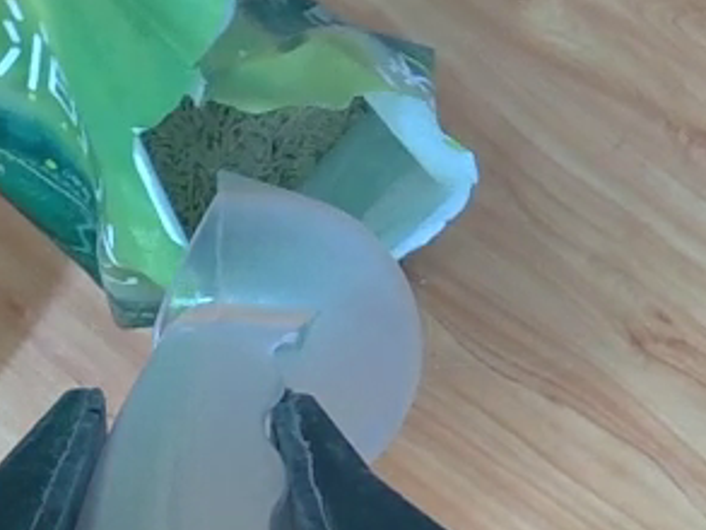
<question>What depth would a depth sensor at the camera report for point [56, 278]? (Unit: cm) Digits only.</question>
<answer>47.6</answer>
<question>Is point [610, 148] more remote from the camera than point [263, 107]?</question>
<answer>Yep.</answer>
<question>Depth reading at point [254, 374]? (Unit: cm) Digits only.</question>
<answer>14.5</answer>
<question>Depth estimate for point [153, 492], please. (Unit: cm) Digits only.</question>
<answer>11.1</answer>
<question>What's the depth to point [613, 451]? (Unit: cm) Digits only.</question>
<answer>46.9</answer>
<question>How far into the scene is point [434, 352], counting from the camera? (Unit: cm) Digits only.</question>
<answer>47.4</answer>
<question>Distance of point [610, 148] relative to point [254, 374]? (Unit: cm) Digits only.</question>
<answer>36.9</answer>
